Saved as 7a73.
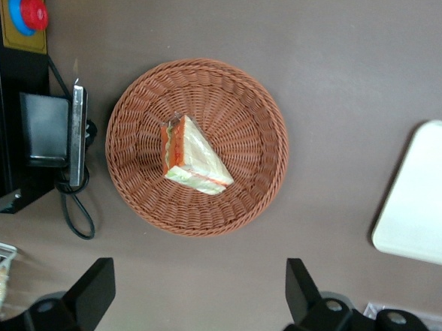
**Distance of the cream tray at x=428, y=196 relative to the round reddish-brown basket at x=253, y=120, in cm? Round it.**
Roughly 37 centimeters

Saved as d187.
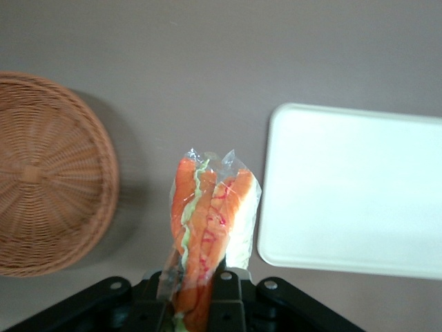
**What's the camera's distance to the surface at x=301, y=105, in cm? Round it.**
Roughly 43 centimeters

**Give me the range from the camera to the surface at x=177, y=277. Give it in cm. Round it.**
Roughly 12 centimeters

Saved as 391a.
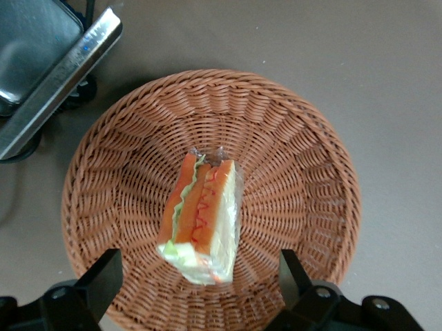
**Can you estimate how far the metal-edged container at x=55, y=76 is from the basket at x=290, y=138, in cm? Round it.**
Roughly 22 centimeters

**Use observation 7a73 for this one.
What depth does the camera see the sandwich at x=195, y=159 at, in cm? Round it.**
Roughly 41 centimeters

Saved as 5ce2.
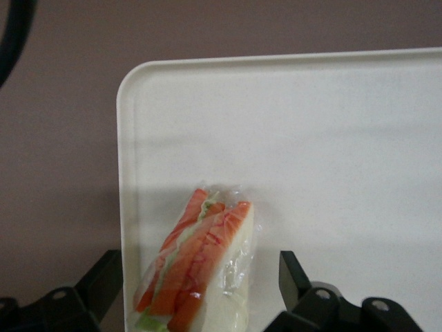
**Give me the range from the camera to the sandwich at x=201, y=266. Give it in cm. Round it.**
Roughly 16 centimeters

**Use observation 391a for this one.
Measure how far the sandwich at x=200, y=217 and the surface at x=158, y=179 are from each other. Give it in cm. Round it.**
Roughly 11 centimeters

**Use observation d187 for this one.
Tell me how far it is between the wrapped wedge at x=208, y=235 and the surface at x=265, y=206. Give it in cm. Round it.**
Roughly 32 centimeters

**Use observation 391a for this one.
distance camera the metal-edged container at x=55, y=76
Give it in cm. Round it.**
Roughly 21 centimeters

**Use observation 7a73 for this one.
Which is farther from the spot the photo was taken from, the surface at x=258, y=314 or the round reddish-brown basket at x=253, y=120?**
The surface at x=258, y=314

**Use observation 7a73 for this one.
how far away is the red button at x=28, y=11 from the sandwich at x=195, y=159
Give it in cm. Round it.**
Roughly 29 centimeters

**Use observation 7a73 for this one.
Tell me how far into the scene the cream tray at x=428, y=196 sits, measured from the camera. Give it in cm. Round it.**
Roughly 55 centimeters

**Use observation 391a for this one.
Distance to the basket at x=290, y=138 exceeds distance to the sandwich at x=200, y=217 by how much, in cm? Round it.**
Roughly 8 centimeters

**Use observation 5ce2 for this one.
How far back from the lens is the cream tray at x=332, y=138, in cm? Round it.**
Roughly 22 centimeters

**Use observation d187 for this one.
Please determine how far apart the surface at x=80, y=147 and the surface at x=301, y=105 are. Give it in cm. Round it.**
Roughly 35 centimeters

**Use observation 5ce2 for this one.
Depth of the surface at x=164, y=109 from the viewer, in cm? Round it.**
Roughly 23 centimeters

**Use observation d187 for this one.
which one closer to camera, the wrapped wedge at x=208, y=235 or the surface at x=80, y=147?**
The wrapped wedge at x=208, y=235

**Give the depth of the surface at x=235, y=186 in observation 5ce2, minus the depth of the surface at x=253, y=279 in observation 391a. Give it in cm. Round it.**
-9 centimeters

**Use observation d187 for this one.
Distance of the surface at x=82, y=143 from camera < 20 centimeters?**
No

